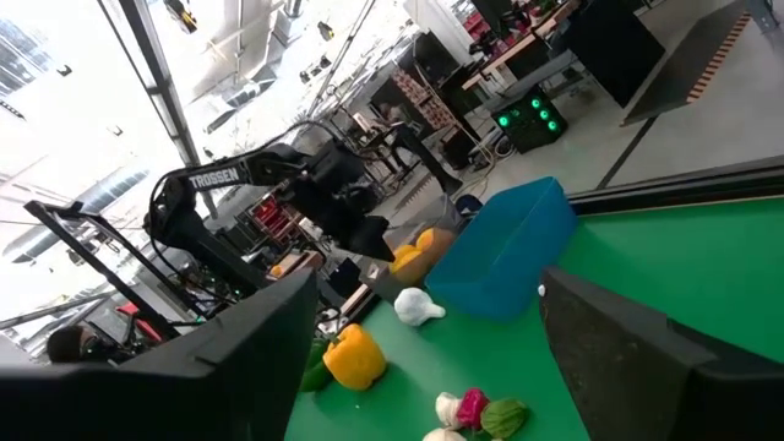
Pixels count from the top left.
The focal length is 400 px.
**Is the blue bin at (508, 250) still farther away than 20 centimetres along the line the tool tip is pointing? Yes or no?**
Yes

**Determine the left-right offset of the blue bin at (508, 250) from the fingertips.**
12 centimetres right

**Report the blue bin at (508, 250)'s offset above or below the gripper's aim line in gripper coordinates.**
13 centimetres down

